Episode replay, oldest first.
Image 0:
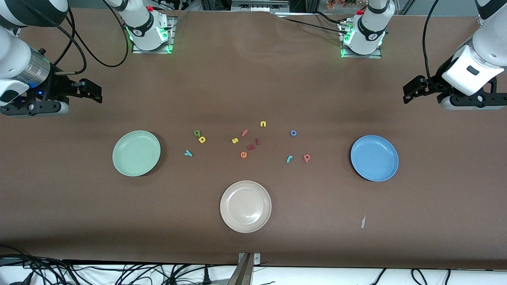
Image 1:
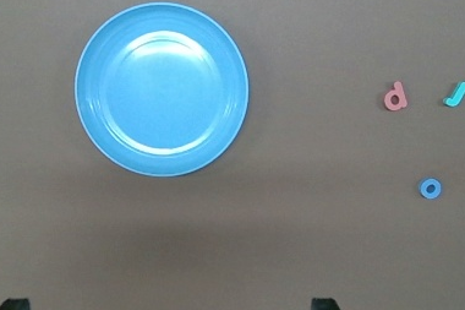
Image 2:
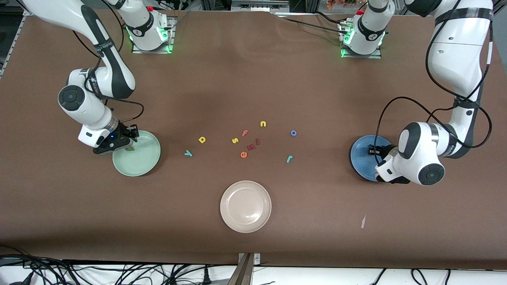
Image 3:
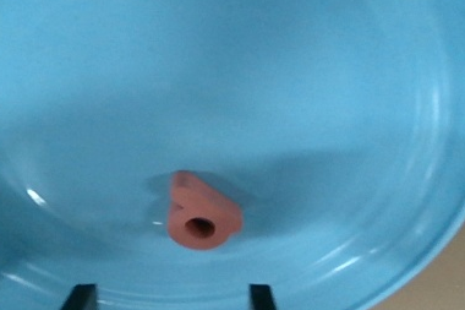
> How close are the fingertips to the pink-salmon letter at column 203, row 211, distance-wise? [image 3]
3.5 centimetres.
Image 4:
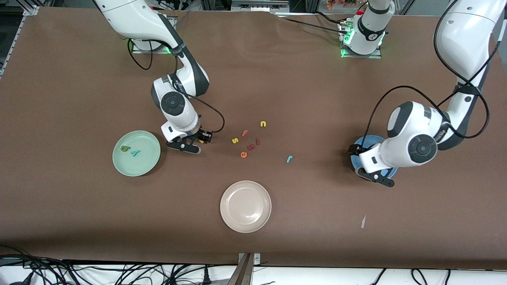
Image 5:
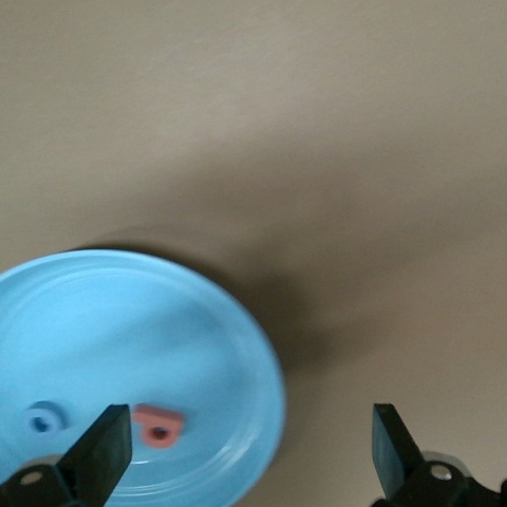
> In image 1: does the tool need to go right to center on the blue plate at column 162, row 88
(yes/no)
No.
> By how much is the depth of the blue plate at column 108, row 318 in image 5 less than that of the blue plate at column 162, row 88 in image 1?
31.4 centimetres.
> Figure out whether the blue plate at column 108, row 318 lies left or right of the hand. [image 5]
Left.
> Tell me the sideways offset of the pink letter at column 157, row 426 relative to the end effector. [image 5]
Left: 6.7 centimetres.
